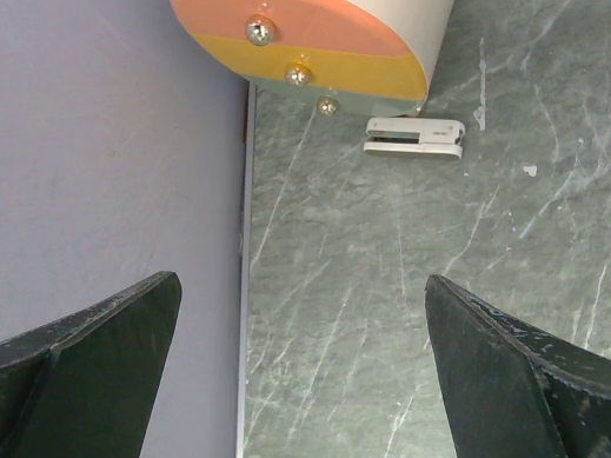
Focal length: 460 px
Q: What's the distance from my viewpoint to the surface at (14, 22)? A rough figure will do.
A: 14 in.
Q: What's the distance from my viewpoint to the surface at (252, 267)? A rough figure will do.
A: 23 in.
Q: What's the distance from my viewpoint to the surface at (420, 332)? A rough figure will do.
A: 19 in.
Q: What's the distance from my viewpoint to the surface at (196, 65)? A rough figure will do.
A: 22 in.
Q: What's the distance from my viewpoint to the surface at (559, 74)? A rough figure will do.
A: 18 in.
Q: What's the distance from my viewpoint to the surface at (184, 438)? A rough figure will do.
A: 20 in.
